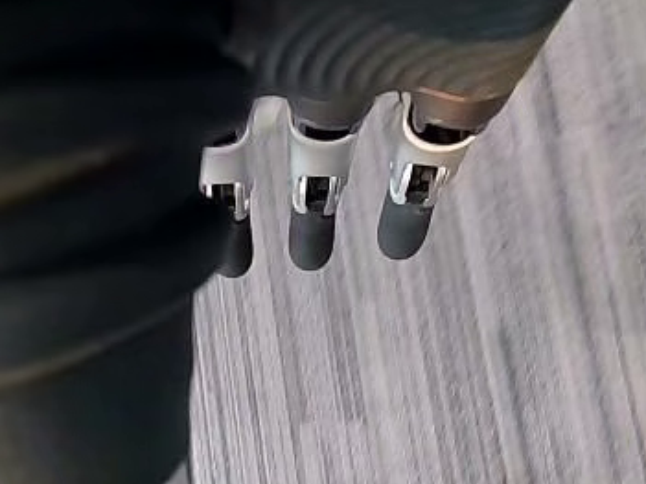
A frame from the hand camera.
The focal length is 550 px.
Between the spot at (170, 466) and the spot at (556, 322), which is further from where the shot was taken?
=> spot at (556, 322)
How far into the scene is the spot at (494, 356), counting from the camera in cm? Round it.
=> 60
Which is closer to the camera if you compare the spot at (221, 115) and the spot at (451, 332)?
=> spot at (221, 115)
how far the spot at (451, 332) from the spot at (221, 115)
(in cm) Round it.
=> 59
